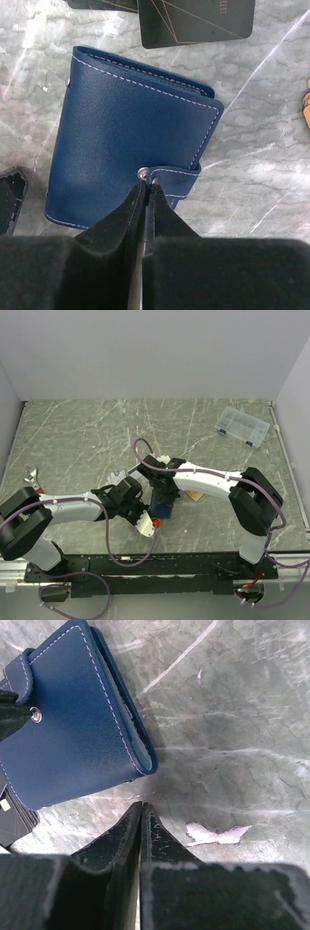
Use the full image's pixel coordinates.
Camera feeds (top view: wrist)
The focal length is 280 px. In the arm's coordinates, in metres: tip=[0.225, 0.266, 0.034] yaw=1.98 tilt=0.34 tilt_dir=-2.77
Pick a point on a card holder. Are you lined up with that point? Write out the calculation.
Card holder: pixel (125, 129)
Where the gripper would land: (148, 173)
Error right in the image ≈ -0.011 m
Error up in the image ≈ 0.029 m
Image right, in the arm's axes = (cos(yaw), sin(yaw)) = (cos(1.98), sin(1.98)) = (-0.398, 0.917)
Image up, in the arm's axes = (-sin(yaw), cos(yaw)) = (-0.917, -0.398)
Move = error right × image right + error up × image up = -0.011 × (-0.398, 0.917) + 0.029 × (-0.917, -0.398) = (-0.022, -0.022) m
Goal = tip + move = (0.225, 0.266) + (-0.022, -0.022) = (0.203, 0.244) m
Length of the move = √((-0.022)² + (-0.022)²) = 0.031 m
Lined up (within 0.02 m)? 0.031 ≥ 0.02, so no
